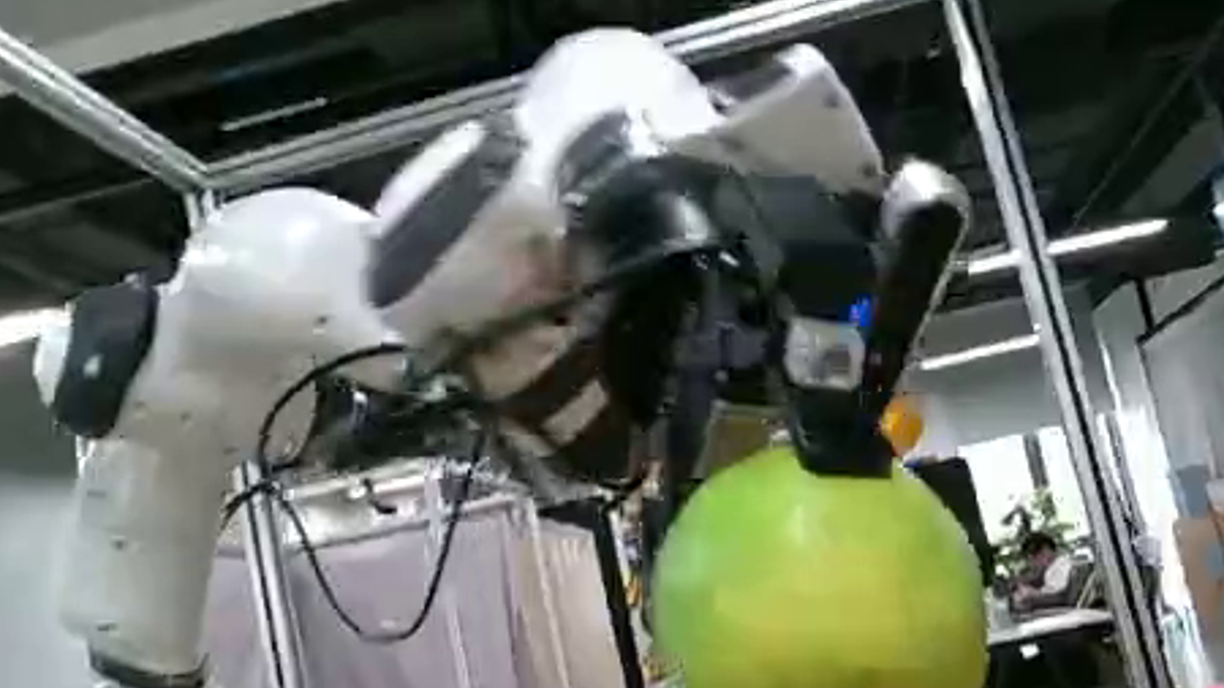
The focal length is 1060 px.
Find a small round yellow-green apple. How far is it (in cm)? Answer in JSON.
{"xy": [822, 621], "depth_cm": 27.1}
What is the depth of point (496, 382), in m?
0.397
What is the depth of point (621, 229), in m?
0.343
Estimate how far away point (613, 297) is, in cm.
36.4
